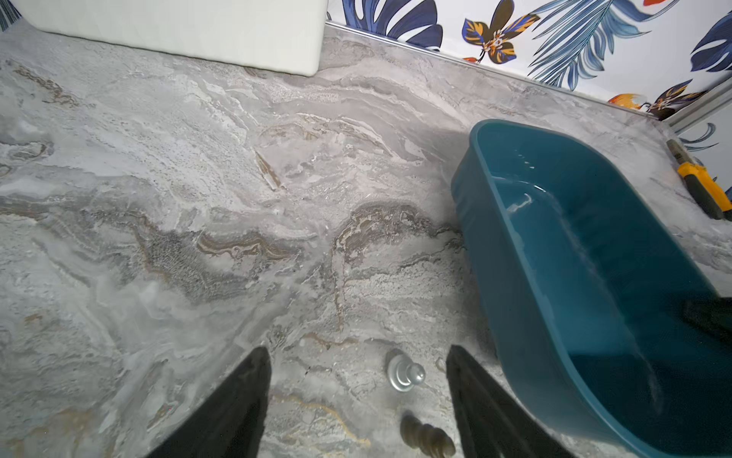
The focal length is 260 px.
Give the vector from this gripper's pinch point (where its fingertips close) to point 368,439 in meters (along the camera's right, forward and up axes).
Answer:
(0.006, 0.093, -0.102)

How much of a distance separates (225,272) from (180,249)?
0.137 ft

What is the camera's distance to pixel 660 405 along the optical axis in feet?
0.671

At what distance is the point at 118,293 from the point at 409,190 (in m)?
0.275

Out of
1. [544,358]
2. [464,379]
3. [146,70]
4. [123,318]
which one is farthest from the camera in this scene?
[146,70]

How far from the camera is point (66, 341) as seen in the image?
0.561 ft

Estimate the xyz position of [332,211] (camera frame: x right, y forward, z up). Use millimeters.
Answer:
(-29, 264, 6)

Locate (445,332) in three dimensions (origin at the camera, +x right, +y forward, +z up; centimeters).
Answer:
(7.8, 23.6, -10.0)

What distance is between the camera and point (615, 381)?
8.43 inches

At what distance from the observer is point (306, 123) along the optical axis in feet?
1.014

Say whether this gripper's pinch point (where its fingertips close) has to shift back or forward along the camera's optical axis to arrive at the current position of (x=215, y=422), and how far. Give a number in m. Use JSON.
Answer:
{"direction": "back", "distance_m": 0.033}

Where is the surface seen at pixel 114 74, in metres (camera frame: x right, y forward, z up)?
(-0.264, 0.273, 0.142)

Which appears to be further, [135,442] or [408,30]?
[408,30]

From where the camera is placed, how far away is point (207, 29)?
0.283 meters

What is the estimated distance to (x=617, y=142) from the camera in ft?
1.535

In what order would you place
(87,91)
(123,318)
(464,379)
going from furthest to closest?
(87,91) → (123,318) → (464,379)

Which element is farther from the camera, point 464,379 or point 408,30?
point 408,30

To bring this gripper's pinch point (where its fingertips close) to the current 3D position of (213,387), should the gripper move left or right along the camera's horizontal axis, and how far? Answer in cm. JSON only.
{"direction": "left", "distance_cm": 10.3}

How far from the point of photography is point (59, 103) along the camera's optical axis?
0.799 feet

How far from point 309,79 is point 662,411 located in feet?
1.520

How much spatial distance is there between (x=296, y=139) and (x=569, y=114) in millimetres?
499

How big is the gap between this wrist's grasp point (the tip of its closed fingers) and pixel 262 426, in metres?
0.040

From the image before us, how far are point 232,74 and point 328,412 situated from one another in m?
0.351

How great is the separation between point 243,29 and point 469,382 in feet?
1.173

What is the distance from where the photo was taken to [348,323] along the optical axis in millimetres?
220

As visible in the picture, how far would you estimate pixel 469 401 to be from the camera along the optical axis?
8.0 cm

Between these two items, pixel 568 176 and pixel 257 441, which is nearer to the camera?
pixel 257 441
